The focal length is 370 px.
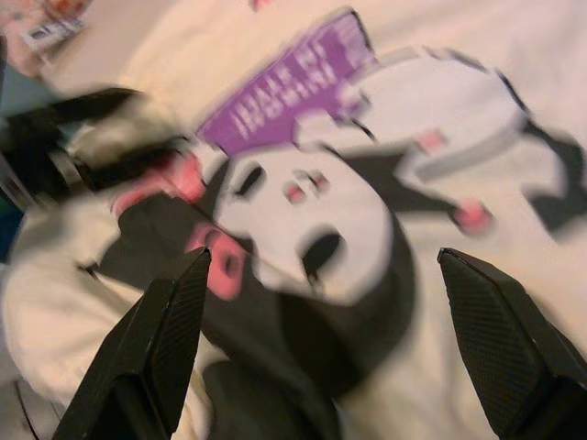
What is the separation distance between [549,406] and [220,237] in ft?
0.539

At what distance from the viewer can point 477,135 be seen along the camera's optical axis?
16.8cm

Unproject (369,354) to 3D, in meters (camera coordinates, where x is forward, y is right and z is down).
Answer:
(0.147, 0.031, 0.056)

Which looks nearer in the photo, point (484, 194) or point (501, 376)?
point (501, 376)

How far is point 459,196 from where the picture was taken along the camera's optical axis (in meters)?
0.158

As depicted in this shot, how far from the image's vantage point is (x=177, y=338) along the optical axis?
8.2 centimetres

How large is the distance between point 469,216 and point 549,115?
0.181 ft

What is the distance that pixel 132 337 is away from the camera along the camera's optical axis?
0.236 ft

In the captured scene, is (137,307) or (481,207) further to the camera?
(481,207)

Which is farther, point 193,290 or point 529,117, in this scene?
point 529,117

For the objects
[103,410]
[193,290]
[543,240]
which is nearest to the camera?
[103,410]

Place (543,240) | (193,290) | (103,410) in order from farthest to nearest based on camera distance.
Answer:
(543,240)
(193,290)
(103,410)

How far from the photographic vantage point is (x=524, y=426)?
0.073 m

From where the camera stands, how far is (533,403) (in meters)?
0.071

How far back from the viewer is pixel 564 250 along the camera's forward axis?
0.125 m

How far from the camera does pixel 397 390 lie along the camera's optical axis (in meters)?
0.137

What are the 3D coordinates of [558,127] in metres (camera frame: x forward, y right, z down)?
(0.150, 0.108, -0.035)

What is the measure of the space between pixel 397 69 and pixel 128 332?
0.202 meters

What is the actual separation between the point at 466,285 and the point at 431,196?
0.262 feet

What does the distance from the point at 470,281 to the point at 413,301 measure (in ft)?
0.198

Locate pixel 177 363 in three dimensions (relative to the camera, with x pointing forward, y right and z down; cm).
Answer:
(8.1, -2.5, 3.3)

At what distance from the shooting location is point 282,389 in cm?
15.4
